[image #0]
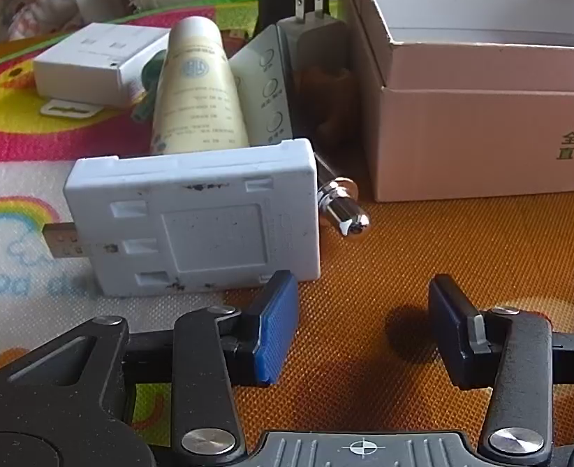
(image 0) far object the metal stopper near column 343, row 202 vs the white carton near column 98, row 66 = the white carton
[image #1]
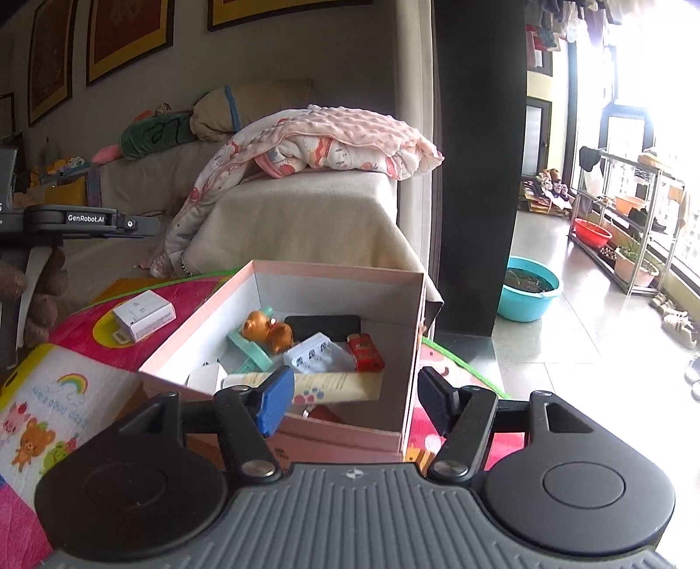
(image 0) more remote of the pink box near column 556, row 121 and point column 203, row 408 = the pink box near column 556, row 121
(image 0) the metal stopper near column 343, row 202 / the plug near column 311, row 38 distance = 10.5 cm
